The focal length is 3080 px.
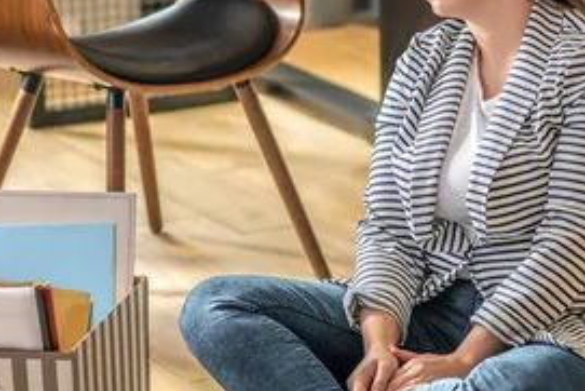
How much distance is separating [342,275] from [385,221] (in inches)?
40.2

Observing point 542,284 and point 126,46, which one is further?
point 126,46

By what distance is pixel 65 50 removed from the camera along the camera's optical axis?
4.85 metres

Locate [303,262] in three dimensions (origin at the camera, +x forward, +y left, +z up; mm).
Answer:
(5268, -19, -114)

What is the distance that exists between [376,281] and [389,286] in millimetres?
18

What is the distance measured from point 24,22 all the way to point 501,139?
1.22 meters

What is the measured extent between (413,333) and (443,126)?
0.28m

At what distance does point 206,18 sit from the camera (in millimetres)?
5261

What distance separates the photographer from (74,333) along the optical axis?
3956 millimetres

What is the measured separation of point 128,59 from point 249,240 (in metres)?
0.59

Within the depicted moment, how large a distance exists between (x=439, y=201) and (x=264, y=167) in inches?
81.7

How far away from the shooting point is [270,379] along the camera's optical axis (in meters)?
3.94

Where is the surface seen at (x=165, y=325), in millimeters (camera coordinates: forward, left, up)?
(4846, 200, -203)

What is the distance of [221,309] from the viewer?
4051 millimetres

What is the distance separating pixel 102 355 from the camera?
398 cm

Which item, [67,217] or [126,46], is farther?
[126,46]

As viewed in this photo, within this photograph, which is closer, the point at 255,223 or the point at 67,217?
the point at 67,217

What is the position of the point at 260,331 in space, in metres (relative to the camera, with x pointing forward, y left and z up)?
(3.99, 0.04, -0.18)

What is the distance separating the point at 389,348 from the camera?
3.92m

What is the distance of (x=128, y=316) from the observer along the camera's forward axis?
13.5 ft

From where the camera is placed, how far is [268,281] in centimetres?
415
